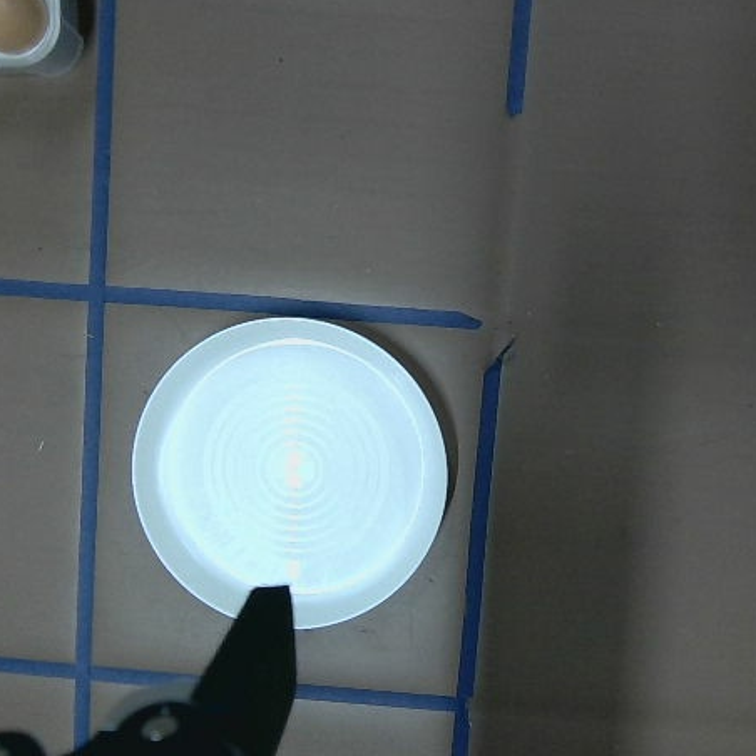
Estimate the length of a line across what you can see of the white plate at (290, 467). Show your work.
Real size ≈ 18.3 cm
Edge pixels: (136, 443), (444, 499)
Size in the image = √((444 - 136)² + (499 - 443)²) = 313 px
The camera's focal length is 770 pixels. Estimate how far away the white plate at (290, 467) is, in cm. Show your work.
Depth = focal length × real size / size in the image = 770 × 18.3 / 313 = 45.0 cm
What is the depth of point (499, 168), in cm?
44.5
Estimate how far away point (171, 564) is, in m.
0.46
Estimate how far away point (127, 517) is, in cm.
47.2
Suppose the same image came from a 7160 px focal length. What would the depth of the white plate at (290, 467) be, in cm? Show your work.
Depth = focal length × real size / size in the image = 7160 × 18.3 / 313 = 418.6 cm
